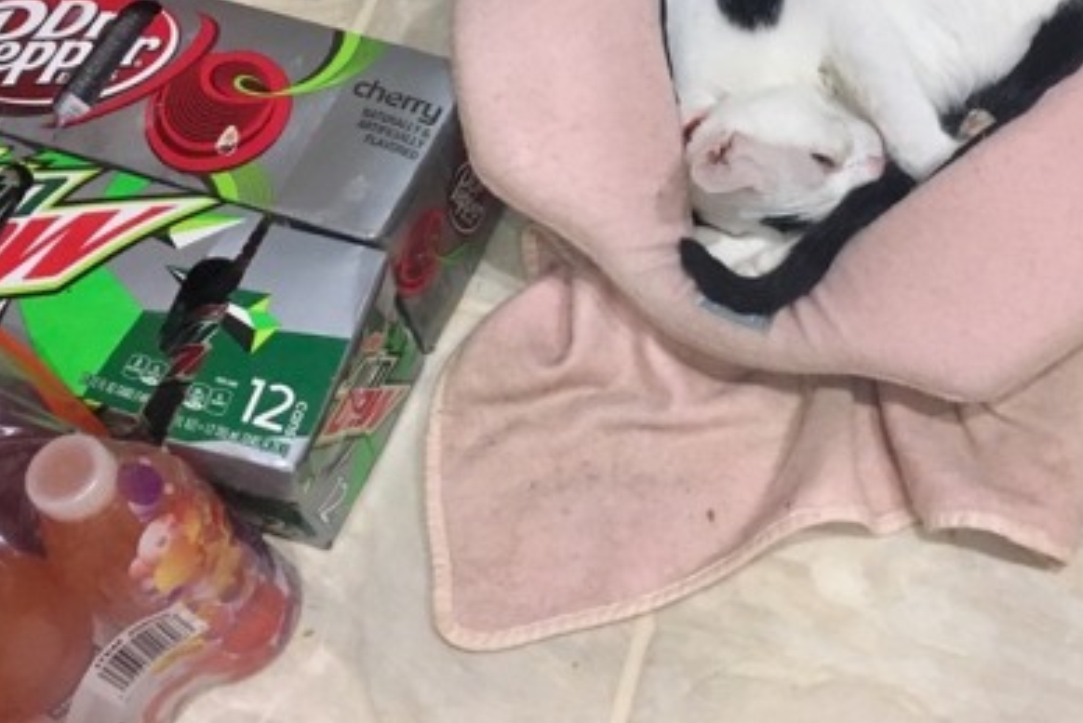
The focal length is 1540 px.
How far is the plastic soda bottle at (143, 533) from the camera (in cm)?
81.1
